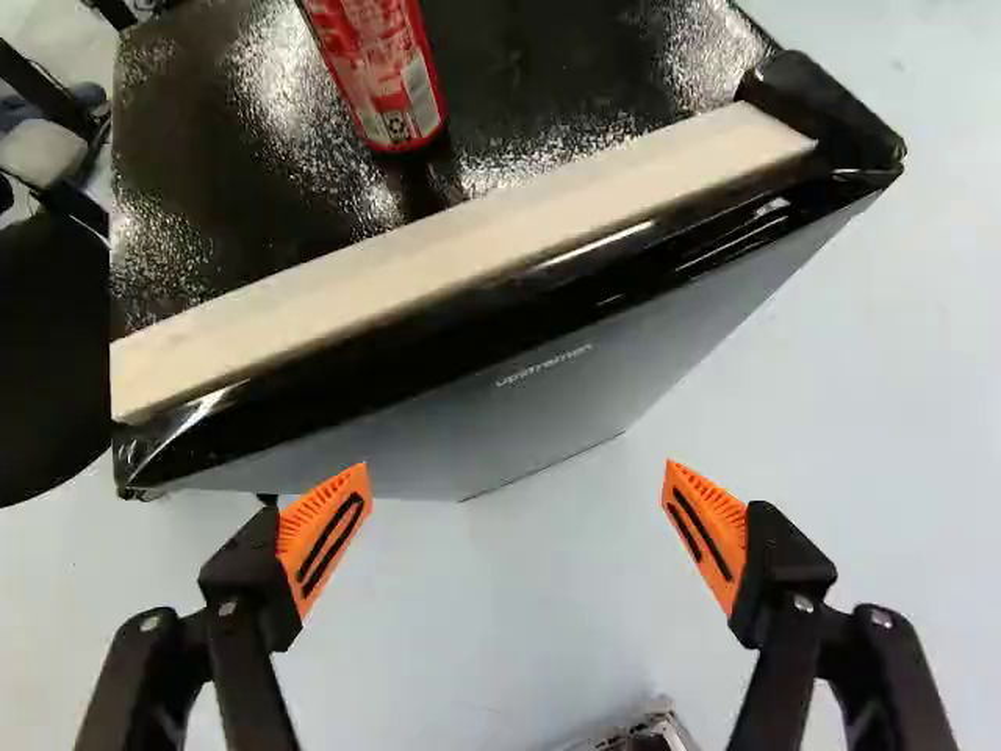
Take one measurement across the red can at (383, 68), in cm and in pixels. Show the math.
Actual size ≈ 5.2 cm
Opposite edges: (336, 80), (430, 57)
Size in the image = sqrt((430 - 336)^2 + (80 - 57)^2) = 97 px
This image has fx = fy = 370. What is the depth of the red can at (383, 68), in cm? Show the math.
Depth = focal length * actual size / size in the image = 370 * 5.2 / 97 = 19.8 cm
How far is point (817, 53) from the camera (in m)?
1.352
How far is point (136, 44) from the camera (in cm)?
30.0
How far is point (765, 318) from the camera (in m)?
1.038
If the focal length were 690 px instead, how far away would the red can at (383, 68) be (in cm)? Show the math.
Depth = focal length * actual size / size in the image = 690 * 5.2 / 97 = 37.0 cm
